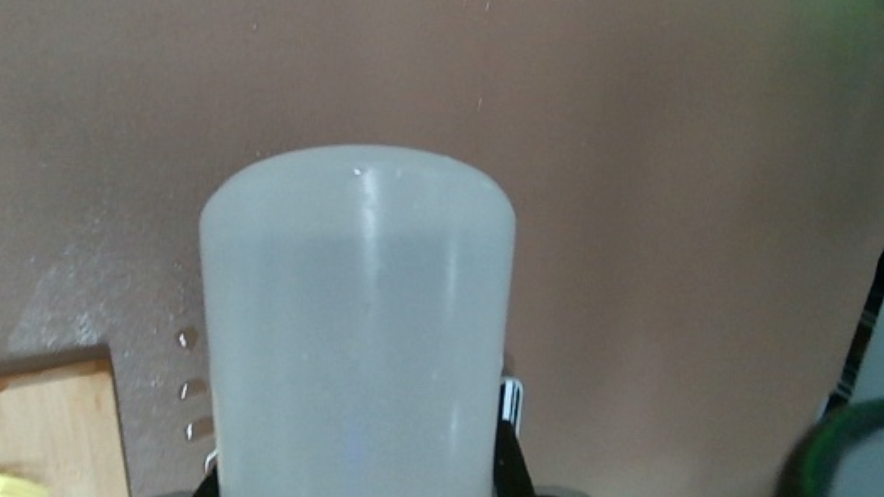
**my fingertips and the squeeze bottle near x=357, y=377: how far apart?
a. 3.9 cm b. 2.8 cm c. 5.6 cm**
c.

